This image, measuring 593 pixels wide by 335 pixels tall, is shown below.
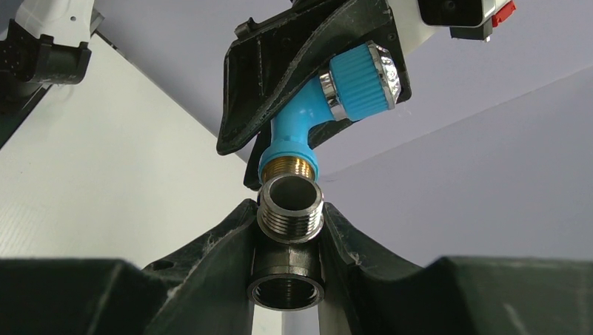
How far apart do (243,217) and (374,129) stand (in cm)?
87.7

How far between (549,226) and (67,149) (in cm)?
92.1

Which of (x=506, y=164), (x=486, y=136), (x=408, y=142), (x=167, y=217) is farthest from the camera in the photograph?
(x=408, y=142)

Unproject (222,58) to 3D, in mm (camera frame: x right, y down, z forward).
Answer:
(-176, -259, 757)

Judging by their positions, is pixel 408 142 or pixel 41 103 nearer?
pixel 41 103

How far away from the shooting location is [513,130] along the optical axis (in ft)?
2.678

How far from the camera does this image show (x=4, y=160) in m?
0.435

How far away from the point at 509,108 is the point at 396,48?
841mm

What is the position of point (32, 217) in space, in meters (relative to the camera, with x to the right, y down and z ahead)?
(-0.372, 0.070, 0.440)

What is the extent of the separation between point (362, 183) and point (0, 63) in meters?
0.854

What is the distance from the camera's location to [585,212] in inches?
25.01

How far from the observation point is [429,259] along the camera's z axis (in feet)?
2.470

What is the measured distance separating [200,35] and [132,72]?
17.2cm

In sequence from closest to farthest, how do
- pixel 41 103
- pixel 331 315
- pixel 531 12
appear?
pixel 331 315 → pixel 41 103 → pixel 531 12

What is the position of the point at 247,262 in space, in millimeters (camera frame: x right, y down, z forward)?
(-16, 31, 104)

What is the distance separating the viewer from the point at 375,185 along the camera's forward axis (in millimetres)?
962

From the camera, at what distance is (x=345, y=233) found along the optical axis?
10.0 centimetres

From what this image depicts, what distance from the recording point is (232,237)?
9.5 centimetres

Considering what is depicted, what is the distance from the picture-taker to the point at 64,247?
45.8 centimetres

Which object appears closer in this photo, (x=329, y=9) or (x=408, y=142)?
(x=329, y=9)

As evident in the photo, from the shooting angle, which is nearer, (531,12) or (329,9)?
(329,9)

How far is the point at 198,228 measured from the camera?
702 millimetres

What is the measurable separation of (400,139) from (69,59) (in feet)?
2.749
